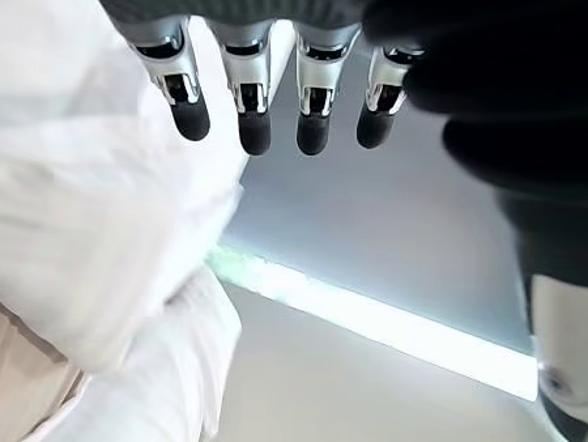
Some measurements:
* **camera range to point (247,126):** 176 mm
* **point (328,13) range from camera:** 84 mm
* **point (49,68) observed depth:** 289 mm
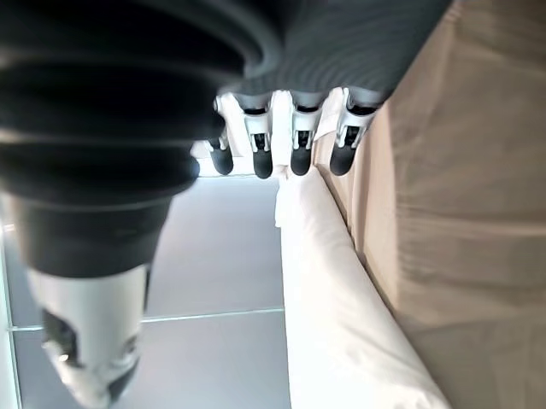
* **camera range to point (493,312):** 352 mm
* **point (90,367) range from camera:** 57 mm
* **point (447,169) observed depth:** 363 mm
